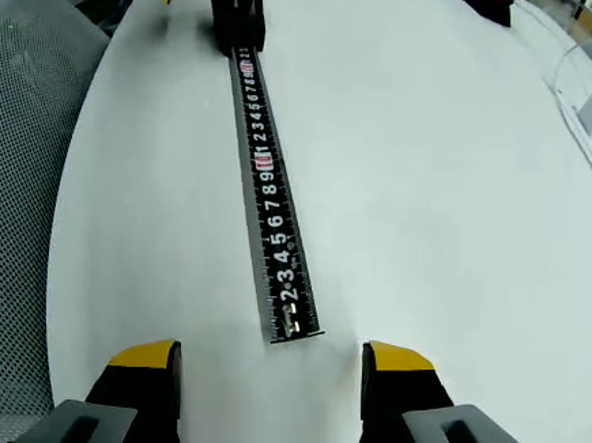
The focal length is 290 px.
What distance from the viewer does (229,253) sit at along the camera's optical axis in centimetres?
15.9

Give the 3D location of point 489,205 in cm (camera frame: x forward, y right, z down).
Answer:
(17.7, 14.2, -0.9)

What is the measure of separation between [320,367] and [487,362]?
111mm

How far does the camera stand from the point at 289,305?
0.146m

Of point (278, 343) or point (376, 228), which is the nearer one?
point (278, 343)

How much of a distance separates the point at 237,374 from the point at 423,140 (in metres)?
0.197

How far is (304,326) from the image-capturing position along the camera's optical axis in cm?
14.2

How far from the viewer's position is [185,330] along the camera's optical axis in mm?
141

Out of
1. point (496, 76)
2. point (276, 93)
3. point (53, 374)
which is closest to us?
point (53, 374)

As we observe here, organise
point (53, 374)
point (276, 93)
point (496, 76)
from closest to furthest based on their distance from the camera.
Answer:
point (53, 374) < point (276, 93) < point (496, 76)

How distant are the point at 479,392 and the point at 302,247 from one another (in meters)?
0.151

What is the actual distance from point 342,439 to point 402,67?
0.287 metres

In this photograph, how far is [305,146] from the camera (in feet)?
0.613

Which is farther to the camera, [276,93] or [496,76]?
[496,76]

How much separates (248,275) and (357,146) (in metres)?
0.111

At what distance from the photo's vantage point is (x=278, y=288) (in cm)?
14.9

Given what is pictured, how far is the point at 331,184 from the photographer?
0.177 m

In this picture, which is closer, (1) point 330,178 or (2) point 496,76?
(1) point 330,178

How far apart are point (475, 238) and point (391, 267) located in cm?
6.8

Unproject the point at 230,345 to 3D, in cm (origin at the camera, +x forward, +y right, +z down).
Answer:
(14.0, -3.3, 6.7)

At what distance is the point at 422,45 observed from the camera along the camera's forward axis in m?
0.243

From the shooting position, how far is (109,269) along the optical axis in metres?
0.150

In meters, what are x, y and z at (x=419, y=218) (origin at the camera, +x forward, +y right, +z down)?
(0.171, 0.079, -0.001)
